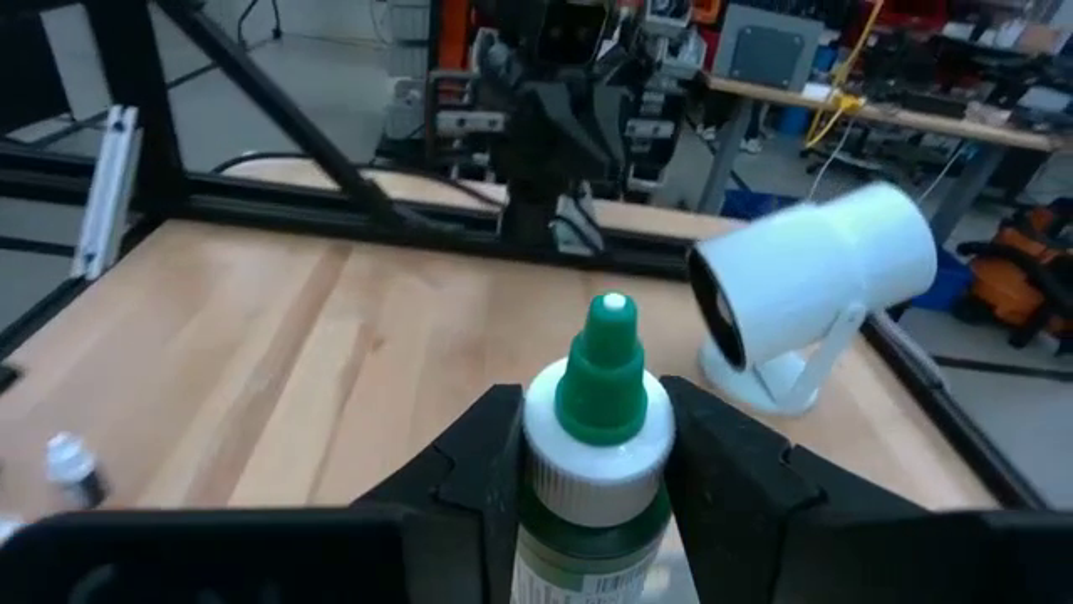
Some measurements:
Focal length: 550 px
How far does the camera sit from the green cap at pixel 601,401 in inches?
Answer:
3.2
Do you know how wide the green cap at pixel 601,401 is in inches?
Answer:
0.4
